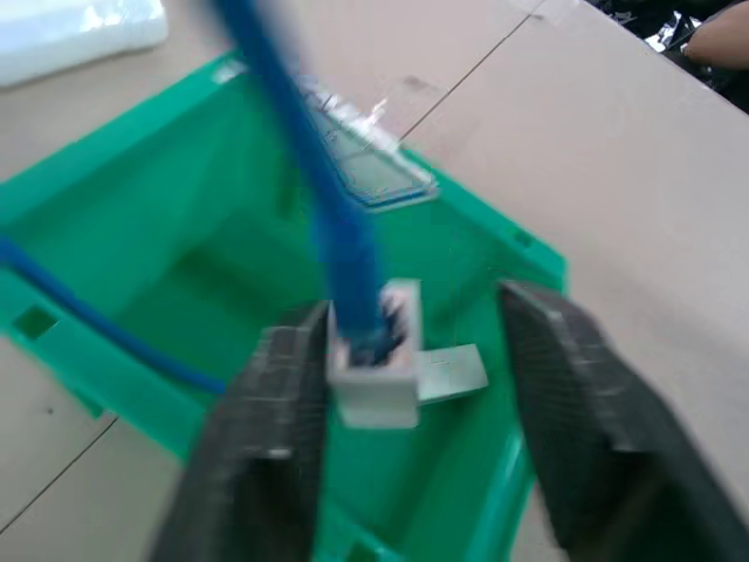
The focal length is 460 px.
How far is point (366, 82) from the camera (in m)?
0.322
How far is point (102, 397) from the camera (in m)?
0.104
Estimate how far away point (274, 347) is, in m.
0.076
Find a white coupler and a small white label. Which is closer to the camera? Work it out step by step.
White coupler: pixel (375, 379), depth: about 8.6 cm
Small white label: pixel (451, 372), depth: about 18.8 cm
Compare the depths: 8.6 < 18.8
Closer: white coupler
